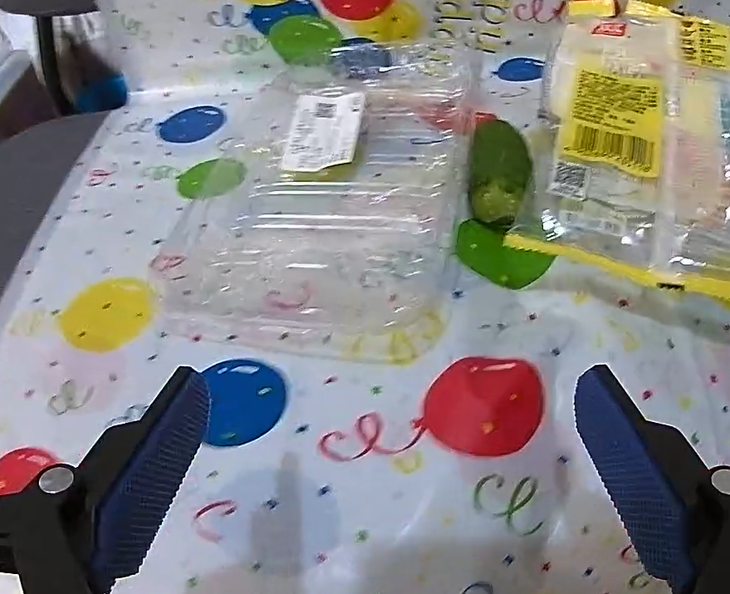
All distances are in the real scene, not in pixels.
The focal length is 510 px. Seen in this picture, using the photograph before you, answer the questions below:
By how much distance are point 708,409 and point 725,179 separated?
0.328 ft

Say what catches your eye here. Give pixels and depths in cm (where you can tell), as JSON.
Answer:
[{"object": "yellow-edged snack wrapper", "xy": [643, 144], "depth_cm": 19.9}, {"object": "clear plastic clamshell tray", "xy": [319, 228]}, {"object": "balloon-print party cover", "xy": [551, 468], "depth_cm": 16.3}]

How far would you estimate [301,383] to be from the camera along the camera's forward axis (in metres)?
0.190

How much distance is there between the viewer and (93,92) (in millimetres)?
898

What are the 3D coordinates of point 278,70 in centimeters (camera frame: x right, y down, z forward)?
(-6.5, -16.5, 34.7)

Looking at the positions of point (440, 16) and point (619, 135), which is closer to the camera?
point (619, 135)

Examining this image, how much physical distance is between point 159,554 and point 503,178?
0.205 m

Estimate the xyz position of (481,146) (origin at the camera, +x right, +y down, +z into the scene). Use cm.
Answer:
(5.5, -7.0, 23.0)

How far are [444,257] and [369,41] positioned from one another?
199 millimetres

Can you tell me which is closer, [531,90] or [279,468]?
[279,468]

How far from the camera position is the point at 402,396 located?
18.0cm

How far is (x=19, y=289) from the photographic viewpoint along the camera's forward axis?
0.773 ft

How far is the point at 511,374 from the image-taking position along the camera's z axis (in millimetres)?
179

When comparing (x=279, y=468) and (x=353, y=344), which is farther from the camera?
(x=353, y=344)

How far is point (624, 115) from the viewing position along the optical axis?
0.209 metres

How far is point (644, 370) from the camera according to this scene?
0.566 feet

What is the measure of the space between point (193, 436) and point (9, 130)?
2.786ft

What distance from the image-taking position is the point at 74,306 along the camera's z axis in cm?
22.7
